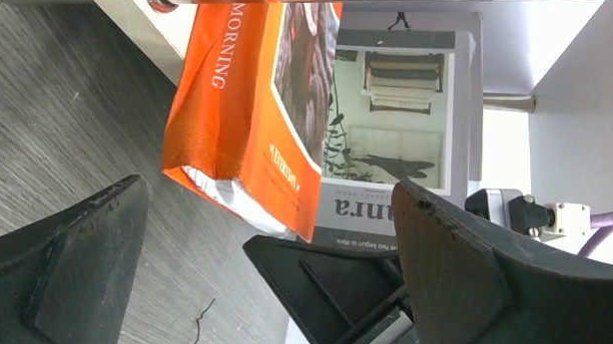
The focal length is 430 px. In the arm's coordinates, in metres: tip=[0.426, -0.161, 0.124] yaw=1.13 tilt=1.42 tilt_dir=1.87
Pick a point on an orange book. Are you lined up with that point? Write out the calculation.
Orange book: at (245, 136)
Where the gripper would land if it went straight down: (174, 180)
Gap right in the image ~ 0.014 m
Gap up in the image ~ 0.014 m
Image right, in the arm's axes = (cos(yaw), sin(yaw)) = (cos(1.13), sin(1.13)) = (0.427, 0.904)
Image up, in the arm's axes = (-sin(yaw), cos(yaw)) = (-0.904, 0.427)
Move = gap right * image right + gap up * image up = 0.014 * (0.427, 0.904) + 0.014 * (-0.904, 0.427) = (-0.007, 0.019) m
New position = tip + move = (0.426, -0.161) + (-0.007, 0.019) = (0.419, -0.142) m
Distance to move = sqrt((-0.007)**2 + 0.019**2) = 0.02025 m
Lined up (within 0.02 m)? 0.02025 >= 0.02, so no
